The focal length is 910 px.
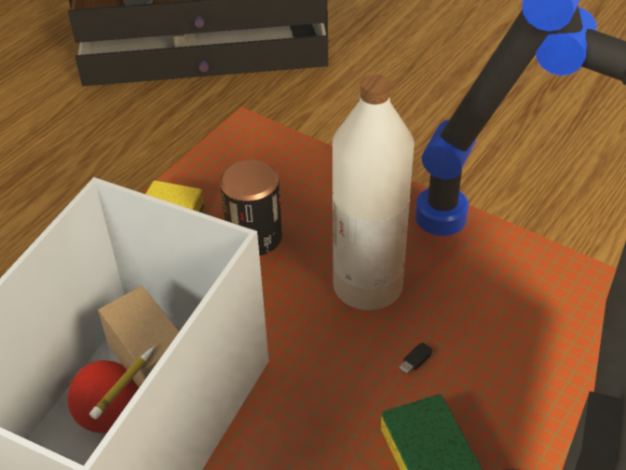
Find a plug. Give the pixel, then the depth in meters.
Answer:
(415, 358), 1.068 meters

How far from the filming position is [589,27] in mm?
987

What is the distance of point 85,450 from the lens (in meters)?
0.995

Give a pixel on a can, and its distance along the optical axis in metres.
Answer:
[253, 200], 1.118 metres

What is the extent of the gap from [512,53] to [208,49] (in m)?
1.542

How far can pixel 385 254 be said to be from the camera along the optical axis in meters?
1.061

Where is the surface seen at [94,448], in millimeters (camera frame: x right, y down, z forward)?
(-240, 234, 997)

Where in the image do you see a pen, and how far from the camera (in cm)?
(120,384), 89.8 cm

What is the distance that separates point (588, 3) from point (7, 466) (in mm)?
2360

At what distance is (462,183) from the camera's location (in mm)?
2185

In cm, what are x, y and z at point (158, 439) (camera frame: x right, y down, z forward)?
(-14.4, 19.1, 84.9)

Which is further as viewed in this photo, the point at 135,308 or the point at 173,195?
the point at 173,195

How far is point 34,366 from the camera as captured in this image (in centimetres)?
97.4

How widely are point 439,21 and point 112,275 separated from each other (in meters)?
1.826

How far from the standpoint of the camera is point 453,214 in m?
1.194

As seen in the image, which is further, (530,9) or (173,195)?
(173,195)

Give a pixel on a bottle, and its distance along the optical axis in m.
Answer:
[371,200], 0.995 m

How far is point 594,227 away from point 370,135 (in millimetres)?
1265

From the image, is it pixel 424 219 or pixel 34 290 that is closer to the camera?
pixel 34 290

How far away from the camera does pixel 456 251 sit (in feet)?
3.923

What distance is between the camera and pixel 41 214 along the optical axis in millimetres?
2139
